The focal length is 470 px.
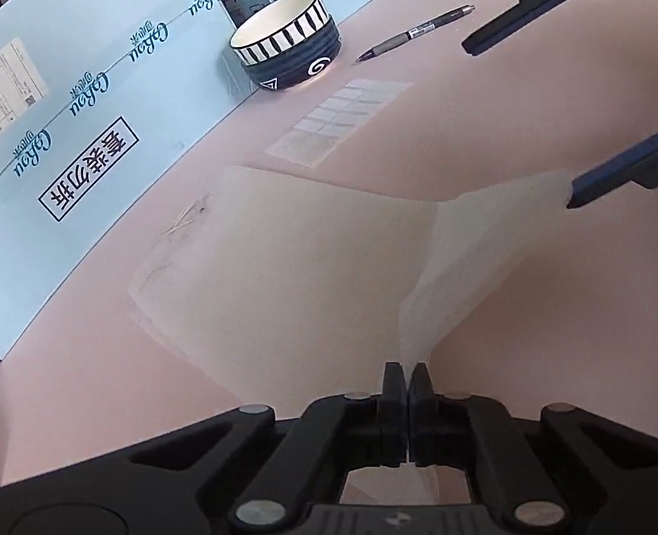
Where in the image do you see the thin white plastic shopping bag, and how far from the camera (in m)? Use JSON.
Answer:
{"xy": [296, 267], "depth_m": 0.291}

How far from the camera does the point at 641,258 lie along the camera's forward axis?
0.183m

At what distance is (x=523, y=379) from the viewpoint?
0.579 ft

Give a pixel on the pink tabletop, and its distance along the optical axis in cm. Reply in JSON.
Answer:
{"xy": [556, 56], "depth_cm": 32.0}

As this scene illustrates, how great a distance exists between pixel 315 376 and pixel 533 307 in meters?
0.108

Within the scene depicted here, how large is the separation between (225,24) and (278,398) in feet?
1.537

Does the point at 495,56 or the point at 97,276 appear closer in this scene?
the point at 495,56

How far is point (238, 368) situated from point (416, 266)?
0.112 metres

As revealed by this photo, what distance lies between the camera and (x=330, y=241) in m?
0.292

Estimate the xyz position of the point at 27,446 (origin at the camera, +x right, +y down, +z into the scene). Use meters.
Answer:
(-0.255, 0.145, 0.316)

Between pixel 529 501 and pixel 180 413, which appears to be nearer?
pixel 529 501

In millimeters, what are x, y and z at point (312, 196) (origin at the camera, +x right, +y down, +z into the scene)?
(-12, -51, 337)

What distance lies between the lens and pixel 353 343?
0.230m

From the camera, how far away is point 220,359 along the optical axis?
269 millimetres

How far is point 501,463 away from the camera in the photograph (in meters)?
0.070

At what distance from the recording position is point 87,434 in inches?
11.25

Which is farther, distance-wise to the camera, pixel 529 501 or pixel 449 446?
pixel 449 446

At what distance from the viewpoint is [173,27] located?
0.479 metres

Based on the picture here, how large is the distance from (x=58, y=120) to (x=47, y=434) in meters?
0.315
